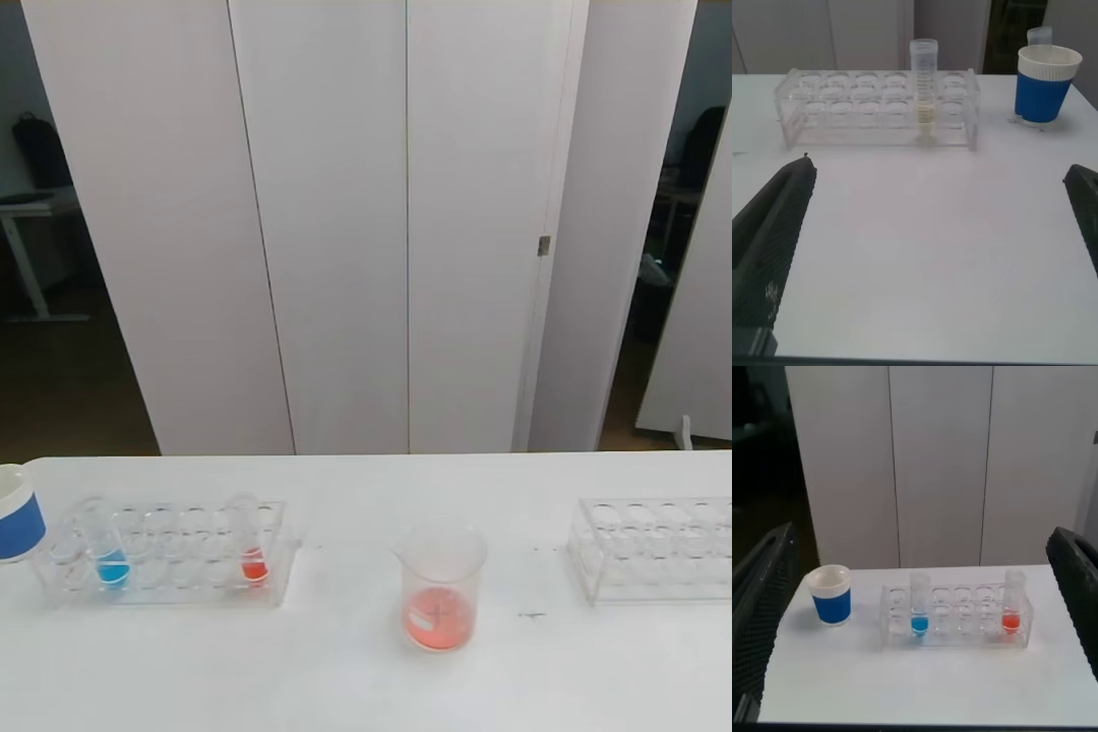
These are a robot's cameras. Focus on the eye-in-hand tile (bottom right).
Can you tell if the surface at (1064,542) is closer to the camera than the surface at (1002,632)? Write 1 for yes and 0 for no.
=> 1
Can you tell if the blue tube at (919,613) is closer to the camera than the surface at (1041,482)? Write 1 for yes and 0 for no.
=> 1
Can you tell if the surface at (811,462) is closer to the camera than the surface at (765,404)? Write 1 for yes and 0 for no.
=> 1
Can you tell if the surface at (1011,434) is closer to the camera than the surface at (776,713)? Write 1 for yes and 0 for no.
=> 0
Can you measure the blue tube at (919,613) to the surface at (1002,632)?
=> 0.140 metres
